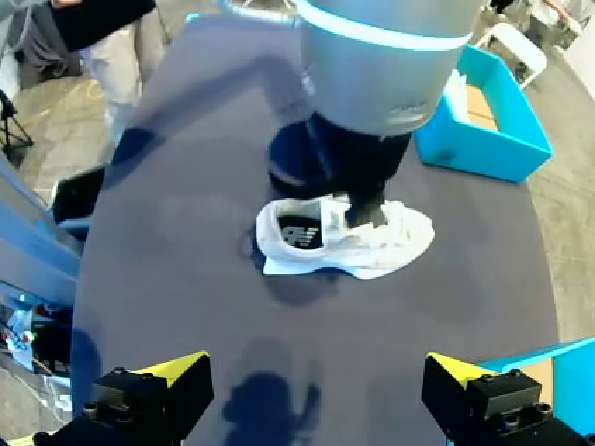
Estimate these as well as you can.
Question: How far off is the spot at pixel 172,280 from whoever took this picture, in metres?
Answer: 0.435 metres.

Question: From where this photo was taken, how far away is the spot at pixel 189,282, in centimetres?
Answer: 43.6 centimetres.

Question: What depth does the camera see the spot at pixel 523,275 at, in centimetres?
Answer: 49.1 centimetres.

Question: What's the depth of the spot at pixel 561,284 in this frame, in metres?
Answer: 1.340 metres.

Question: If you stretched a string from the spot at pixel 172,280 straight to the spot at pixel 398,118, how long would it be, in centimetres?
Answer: 40.5 centimetres.

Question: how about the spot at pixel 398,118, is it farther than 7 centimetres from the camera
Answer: Yes.

